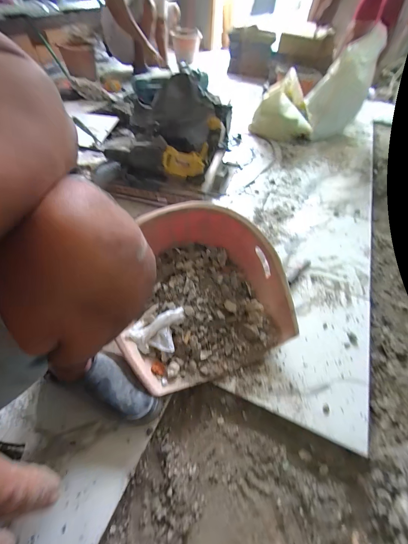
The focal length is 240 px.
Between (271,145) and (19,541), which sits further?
(271,145)

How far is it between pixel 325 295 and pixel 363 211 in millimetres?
520

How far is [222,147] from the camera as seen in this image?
43.50 inches

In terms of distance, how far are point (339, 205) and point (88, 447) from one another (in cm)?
114.4

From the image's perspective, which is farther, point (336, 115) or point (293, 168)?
point (336, 115)

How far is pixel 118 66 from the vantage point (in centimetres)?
221.5

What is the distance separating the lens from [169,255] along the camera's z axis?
2.268ft

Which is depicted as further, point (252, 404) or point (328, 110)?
point (328, 110)

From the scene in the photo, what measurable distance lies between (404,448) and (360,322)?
0.281 m

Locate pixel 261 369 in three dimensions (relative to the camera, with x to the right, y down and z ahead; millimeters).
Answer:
(135, 232, 572)

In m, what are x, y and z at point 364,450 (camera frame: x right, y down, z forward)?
(0.316, 0.352, 0.472)

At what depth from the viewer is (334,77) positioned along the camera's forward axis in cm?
133.9

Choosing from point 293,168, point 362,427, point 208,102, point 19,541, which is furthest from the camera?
point 293,168

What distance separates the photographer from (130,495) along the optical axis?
0.430 meters

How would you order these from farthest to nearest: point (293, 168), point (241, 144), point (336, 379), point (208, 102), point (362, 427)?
point (241, 144), point (293, 168), point (208, 102), point (336, 379), point (362, 427)

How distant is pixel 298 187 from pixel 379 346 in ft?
2.405

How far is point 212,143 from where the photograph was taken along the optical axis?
2.899ft

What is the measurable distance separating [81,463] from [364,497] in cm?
54.0

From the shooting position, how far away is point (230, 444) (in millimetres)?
500

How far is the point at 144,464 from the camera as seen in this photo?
46.2cm

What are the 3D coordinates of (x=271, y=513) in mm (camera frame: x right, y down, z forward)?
(122, 440, 437)

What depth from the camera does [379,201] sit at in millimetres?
1097

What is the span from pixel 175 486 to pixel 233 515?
0.381 feet
